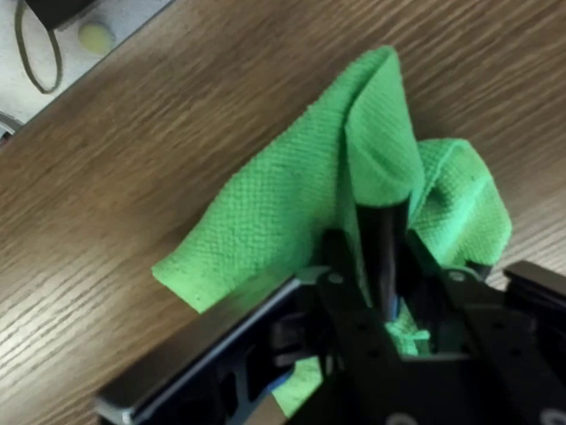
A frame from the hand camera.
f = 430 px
shallower of the spot at pixel x=31, y=402 and the spot at pixel x=80, y=177 ... The spot at pixel x=80, y=177.
viewer distance to the spot at pixel x=193, y=136 ... 6.7 inches.
viewer distance to the spot at pixel x=262, y=285 ... 4.8 inches.
the spot at pixel x=519, y=62 range from camera ... 6.1 inches.
